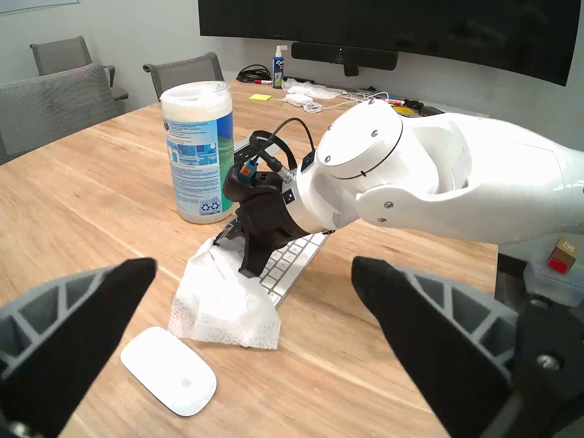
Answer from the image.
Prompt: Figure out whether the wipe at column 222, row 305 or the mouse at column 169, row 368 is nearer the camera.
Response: the mouse

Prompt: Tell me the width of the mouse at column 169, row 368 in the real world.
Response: 0.057 m

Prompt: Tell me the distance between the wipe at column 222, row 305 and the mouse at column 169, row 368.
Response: 0.093 m

